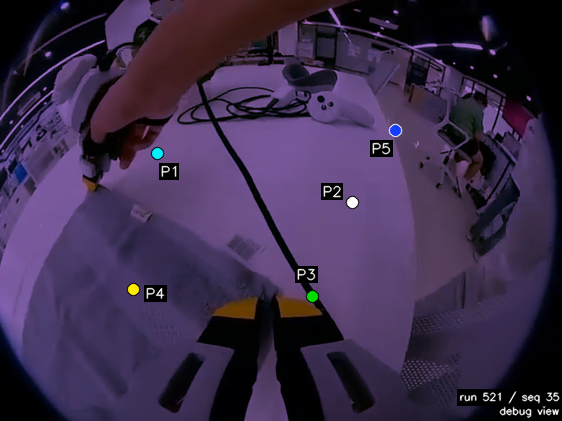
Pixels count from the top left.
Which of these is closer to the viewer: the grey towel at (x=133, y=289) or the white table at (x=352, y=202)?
The grey towel.

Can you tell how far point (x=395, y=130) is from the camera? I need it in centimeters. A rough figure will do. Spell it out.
Two hundred twenty-seven centimetres.

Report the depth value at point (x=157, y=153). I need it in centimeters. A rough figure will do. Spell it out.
Twenty-six centimetres.

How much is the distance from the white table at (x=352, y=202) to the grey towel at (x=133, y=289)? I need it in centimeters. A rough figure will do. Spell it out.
Twenty-four centimetres.

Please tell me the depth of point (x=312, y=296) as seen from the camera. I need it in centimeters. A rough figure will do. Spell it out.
Thirteen centimetres.

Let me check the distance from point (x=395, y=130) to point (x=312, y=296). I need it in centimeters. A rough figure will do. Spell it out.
Three hundred fifteen centimetres.

